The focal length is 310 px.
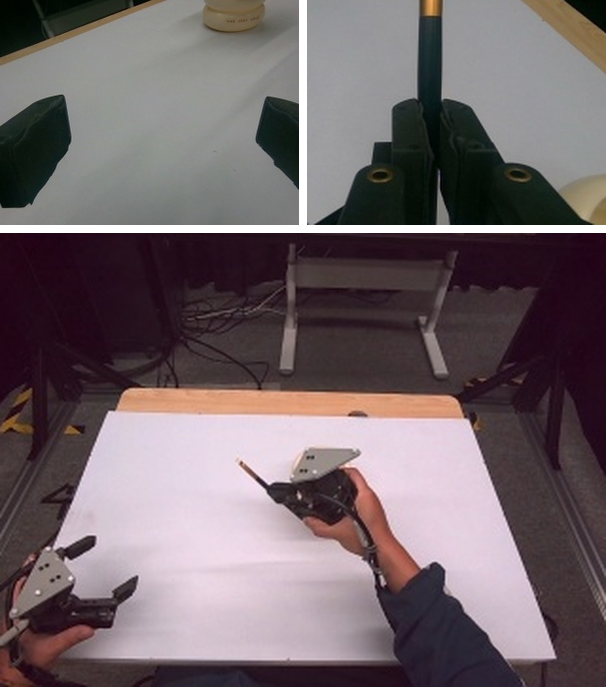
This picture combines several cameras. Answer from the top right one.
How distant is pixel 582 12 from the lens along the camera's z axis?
152.1 cm

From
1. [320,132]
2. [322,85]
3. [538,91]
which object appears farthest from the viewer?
[538,91]

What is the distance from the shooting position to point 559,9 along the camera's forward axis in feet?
1.608

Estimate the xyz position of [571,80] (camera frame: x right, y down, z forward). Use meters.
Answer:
(0.120, -0.034, 0.357)

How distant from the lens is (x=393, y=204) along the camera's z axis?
0.195 feet

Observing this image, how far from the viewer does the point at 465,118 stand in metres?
0.094

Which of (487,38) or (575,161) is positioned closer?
(575,161)

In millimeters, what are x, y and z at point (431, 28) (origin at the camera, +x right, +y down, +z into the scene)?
(-7, -25, 92)

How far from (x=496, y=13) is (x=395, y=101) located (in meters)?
0.203

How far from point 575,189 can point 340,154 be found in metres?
0.163

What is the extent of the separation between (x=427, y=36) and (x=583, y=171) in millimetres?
234

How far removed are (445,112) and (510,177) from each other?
0.035 metres

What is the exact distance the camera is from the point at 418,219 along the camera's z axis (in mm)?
78

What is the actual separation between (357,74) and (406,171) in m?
0.234

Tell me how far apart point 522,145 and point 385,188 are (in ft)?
0.760

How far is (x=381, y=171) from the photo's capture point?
0.228 feet

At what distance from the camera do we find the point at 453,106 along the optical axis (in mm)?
102

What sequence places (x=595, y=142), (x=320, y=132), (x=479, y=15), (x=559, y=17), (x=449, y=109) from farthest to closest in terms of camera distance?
(x=559, y=17) > (x=479, y=15) > (x=595, y=142) > (x=320, y=132) > (x=449, y=109)

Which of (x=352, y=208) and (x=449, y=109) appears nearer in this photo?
(x=352, y=208)

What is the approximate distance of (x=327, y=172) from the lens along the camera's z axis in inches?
8.67

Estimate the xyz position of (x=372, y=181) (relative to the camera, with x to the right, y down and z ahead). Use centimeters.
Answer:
(-1.8, 1.5, 6.6)

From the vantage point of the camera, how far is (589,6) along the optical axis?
1.491 metres

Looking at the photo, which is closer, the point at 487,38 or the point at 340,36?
the point at 340,36
